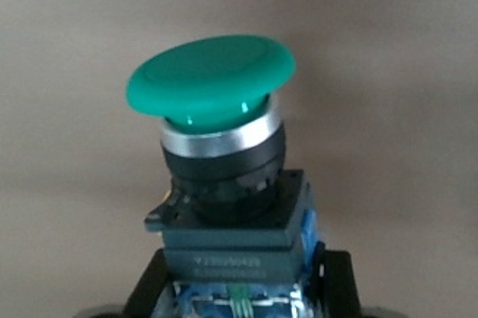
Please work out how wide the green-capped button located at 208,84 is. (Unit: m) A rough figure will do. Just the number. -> 0.04
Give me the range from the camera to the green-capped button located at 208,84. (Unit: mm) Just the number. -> 124
